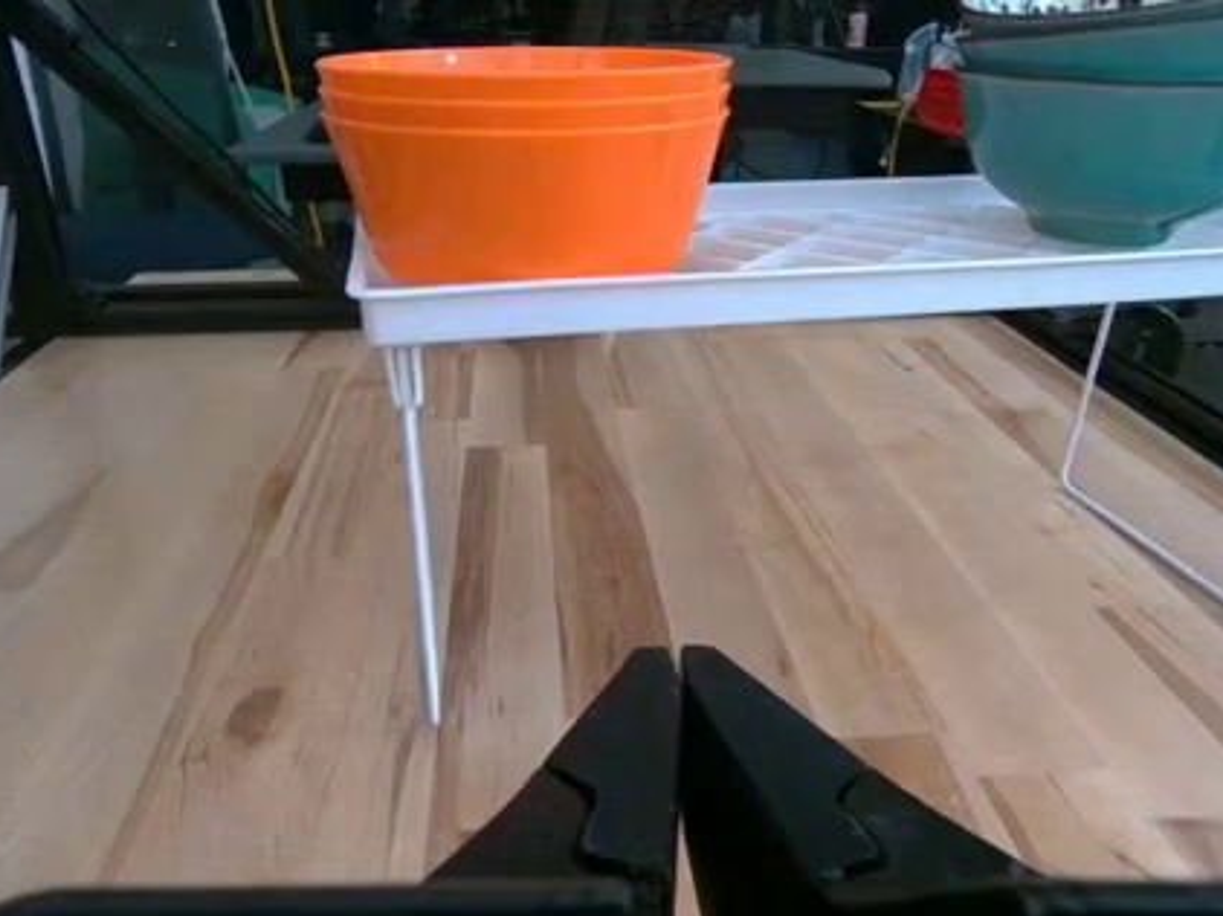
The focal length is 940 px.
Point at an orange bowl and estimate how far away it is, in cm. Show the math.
Location: (491, 204)
Opposite edges: (355, 198), (699, 198)
Size in pixels = 699 - 355 = 344 px
True size ~ 10.2 cm
Depth = focal length * true size / size in pixels = 940 * 10.2 / 344 = 27.9 cm
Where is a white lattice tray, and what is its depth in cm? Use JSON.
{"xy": [946, 233], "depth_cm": 35.0}
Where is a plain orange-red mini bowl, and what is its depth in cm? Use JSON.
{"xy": [598, 114], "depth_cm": 24.9}
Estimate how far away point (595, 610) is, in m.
0.391
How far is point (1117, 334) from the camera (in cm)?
64.6
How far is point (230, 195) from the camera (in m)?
0.681
